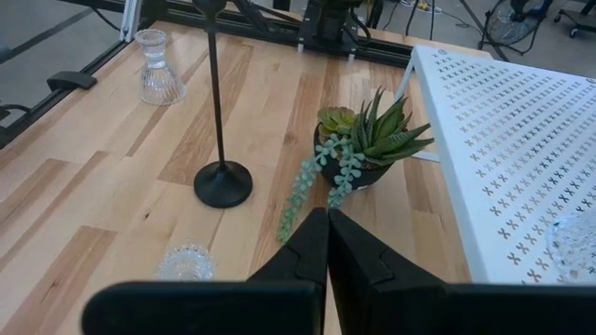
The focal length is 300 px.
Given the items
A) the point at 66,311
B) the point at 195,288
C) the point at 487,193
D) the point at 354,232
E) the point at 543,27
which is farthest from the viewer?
the point at 543,27

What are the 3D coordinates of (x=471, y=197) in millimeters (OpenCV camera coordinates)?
(110, 18, 191)

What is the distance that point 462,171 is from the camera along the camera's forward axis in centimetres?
20.6

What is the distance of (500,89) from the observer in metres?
0.295

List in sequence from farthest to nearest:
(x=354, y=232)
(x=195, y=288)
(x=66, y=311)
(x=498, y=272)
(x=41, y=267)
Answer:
(x=41, y=267) → (x=66, y=311) → (x=498, y=272) → (x=354, y=232) → (x=195, y=288)

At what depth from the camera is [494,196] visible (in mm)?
194

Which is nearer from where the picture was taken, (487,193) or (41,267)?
(487,193)

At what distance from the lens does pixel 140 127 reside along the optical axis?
405 mm

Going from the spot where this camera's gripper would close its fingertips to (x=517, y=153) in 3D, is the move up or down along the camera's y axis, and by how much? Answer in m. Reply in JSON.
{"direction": "up", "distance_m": 0.031}

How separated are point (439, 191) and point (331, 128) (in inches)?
6.93

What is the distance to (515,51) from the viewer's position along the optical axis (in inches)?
112.19

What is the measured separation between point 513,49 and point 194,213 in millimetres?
3564

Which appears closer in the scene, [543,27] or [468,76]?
[468,76]

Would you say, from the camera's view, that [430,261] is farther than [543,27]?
No

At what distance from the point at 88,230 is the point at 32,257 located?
1.82 inches

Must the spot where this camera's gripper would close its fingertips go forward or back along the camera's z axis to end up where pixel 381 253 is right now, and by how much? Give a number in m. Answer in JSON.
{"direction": "back", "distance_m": 0.038}

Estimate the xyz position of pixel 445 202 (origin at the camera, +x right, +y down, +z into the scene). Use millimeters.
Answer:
(190, 42, 391)

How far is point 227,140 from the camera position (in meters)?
0.413

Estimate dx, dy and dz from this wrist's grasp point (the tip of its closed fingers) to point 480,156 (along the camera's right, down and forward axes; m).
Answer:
(0.122, -0.028, 0.111)

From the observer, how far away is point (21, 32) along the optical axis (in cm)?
192.5

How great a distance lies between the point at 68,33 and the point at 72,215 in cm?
233.9

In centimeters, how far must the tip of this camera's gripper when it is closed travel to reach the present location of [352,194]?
27.7

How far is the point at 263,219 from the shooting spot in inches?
13.28

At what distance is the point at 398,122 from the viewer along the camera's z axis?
1.024 feet

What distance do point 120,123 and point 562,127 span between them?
1.620ft

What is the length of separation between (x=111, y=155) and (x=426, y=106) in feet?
1.175

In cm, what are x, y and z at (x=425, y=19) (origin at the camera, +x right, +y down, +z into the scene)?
(128.4, -153.3, 306.1)
